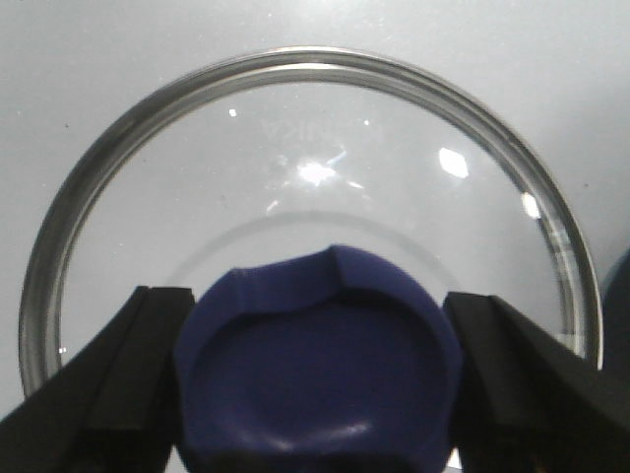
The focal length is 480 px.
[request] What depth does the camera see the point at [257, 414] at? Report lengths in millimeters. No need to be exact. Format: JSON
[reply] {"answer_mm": 85}
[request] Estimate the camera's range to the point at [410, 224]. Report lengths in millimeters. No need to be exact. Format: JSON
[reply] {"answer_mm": 223}
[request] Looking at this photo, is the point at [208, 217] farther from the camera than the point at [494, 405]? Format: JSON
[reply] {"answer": true}
